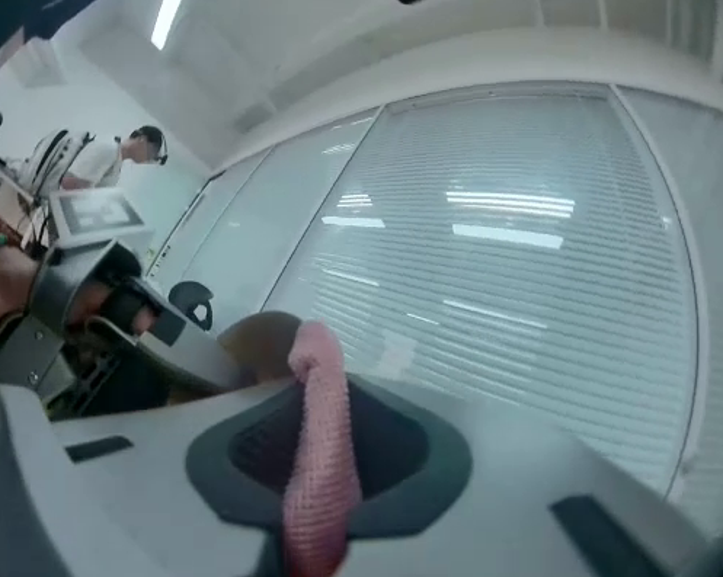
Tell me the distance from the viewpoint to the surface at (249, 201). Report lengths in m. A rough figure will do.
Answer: I'd estimate 1.21 meters.
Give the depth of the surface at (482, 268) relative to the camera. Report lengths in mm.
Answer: I'd say 445 millimeters.
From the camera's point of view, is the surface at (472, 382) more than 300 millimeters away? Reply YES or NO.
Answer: YES
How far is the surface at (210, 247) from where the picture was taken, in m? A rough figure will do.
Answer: It's about 1.20 meters away.
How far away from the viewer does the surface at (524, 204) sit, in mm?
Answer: Around 449 millimeters.
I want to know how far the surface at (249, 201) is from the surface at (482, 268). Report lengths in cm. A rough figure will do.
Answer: approx 133 centimeters
